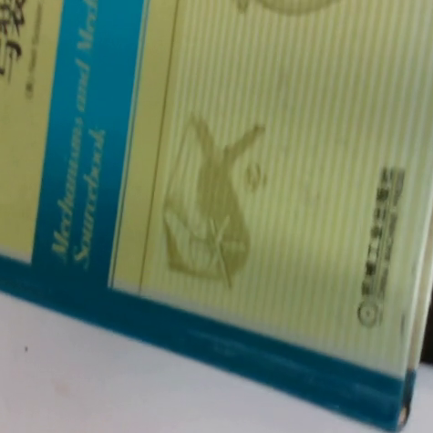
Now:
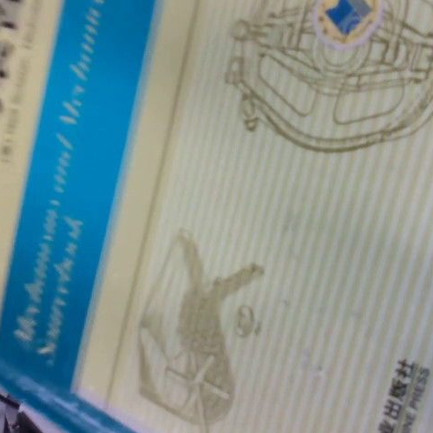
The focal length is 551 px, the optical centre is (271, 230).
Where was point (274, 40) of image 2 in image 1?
out of view
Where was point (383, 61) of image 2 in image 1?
out of view
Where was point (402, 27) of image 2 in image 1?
out of view
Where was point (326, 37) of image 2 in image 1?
out of view
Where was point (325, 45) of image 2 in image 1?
out of view
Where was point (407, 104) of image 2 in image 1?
out of view
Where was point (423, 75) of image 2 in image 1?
out of view
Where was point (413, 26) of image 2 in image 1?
out of view
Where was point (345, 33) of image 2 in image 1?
out of view
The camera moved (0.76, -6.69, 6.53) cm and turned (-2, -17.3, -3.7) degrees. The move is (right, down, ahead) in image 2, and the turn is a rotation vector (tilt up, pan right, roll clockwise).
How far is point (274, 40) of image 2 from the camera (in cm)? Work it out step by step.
Match in image 1: out of view, so can't triangulate
Depth by eye ≈ 17.7 cm
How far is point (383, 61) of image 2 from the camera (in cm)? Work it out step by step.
Match in image 1: out of view, so can't triangulate
Depth by eye ≈ 15.7 cm
